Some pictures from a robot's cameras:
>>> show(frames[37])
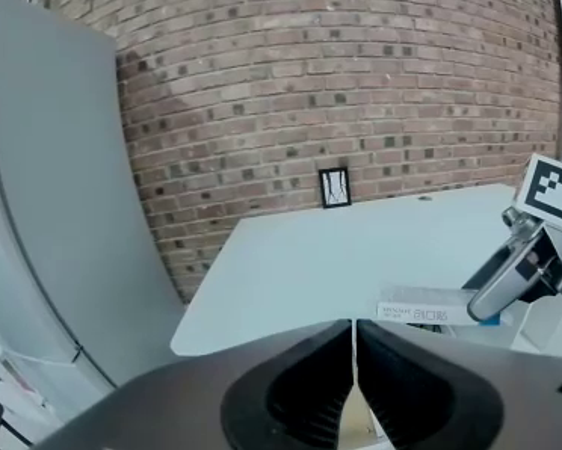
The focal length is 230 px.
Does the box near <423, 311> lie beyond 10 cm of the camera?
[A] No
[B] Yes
[B]
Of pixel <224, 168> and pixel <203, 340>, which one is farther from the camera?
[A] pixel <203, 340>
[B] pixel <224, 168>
[B]
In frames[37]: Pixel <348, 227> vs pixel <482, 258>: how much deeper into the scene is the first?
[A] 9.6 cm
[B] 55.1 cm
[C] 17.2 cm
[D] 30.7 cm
[D]
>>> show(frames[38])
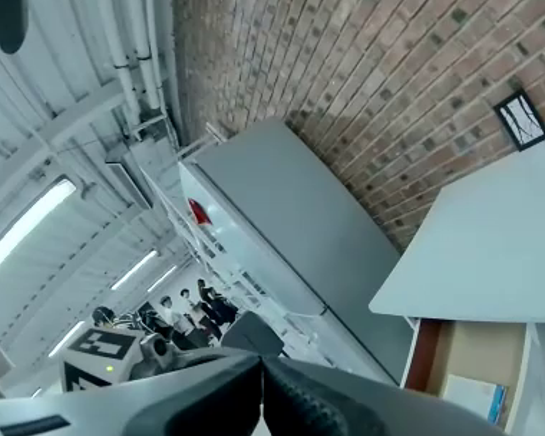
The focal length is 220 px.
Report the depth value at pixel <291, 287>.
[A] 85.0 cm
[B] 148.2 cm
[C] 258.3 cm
[A]
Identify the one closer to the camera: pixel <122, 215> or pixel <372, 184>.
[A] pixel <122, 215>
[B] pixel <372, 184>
[B]
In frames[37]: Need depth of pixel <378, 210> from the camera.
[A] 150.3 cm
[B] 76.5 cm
[B]
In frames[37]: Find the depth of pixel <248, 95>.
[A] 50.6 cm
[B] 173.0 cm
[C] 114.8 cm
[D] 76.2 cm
[D]
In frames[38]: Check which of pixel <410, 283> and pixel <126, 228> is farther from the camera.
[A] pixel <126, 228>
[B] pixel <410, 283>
[A]
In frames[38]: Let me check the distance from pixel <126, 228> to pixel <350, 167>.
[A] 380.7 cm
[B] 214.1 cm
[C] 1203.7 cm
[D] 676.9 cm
[A]
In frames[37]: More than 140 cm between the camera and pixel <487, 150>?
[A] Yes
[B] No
[B]
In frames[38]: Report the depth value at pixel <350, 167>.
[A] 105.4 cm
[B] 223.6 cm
[A]
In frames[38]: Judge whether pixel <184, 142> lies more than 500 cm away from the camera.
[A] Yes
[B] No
[B]
